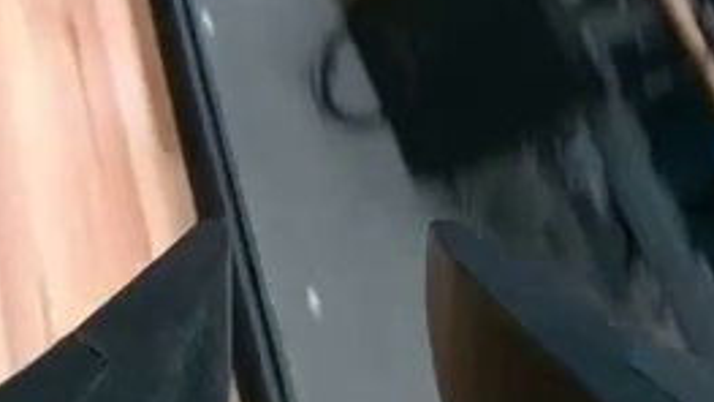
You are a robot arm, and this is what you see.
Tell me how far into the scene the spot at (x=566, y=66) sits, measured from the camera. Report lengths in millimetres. 2316
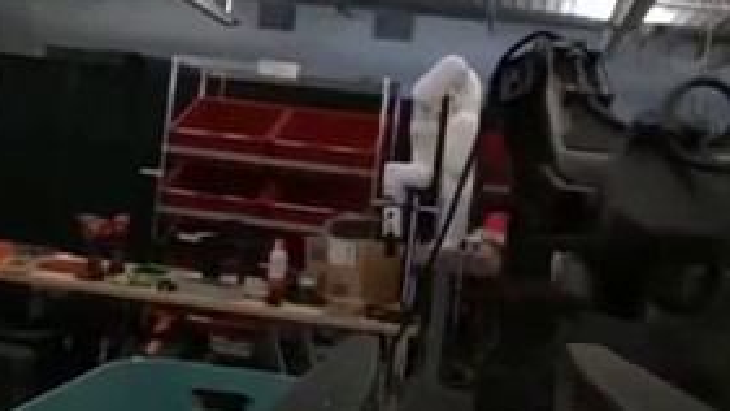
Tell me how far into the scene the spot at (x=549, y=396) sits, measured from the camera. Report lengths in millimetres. 383
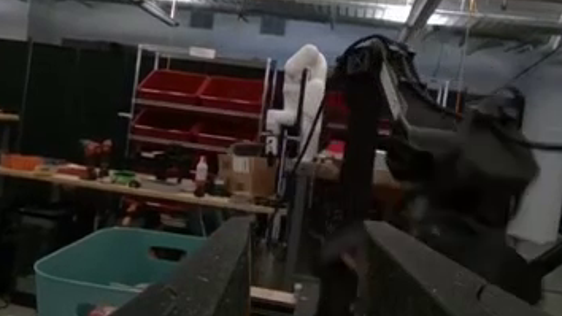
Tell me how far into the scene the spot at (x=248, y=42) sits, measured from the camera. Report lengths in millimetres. 4990
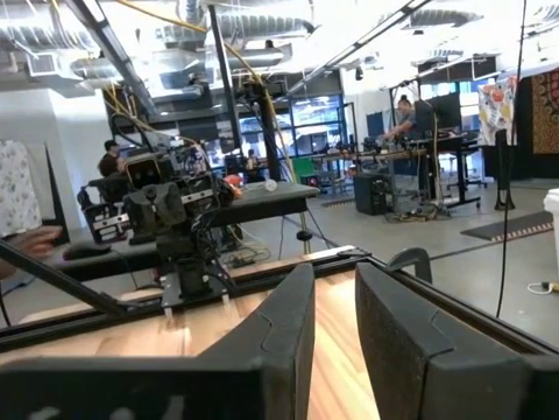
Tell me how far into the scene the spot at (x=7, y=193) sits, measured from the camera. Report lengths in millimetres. 4037
